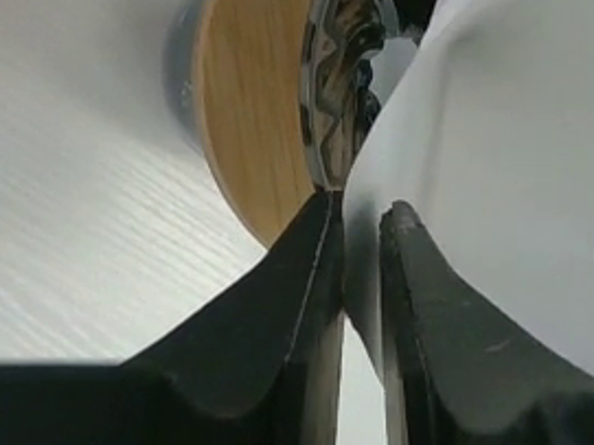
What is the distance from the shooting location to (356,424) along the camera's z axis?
39.0cm

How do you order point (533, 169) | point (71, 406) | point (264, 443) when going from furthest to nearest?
point (533, 169) → point (264, 443) → point (71, 406)

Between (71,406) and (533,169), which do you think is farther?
(533,169)

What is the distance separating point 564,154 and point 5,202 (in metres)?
0.230

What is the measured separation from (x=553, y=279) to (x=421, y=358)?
3.37 inches

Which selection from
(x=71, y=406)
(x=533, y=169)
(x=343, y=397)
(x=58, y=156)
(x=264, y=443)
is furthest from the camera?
(x=343, y=397)

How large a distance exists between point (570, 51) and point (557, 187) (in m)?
0.026

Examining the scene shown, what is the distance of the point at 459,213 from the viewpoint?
0.520 feet

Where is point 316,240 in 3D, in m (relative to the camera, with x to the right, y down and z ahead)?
(0.003, 0.002, 0.122)

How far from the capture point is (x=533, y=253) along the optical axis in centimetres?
16.0

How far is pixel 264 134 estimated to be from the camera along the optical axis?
0.206 m

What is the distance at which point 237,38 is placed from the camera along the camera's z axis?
200 mm

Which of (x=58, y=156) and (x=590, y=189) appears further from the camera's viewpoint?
(x=58, y=156)

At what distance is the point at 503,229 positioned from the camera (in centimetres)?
15.9

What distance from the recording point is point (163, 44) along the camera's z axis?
331 mm

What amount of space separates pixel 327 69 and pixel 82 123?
0.640 ft

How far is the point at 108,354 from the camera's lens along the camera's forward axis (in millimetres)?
347

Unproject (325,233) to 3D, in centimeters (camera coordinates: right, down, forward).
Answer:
(0.4, 0.1, 12.6)

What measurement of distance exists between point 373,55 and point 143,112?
0.191 metres

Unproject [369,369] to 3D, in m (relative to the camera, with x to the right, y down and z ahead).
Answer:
(0.032, 0.064, 0.388)

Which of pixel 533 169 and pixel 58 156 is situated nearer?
pixel 533 169

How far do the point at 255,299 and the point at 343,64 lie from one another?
6.7 cm

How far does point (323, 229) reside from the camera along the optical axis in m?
0.128
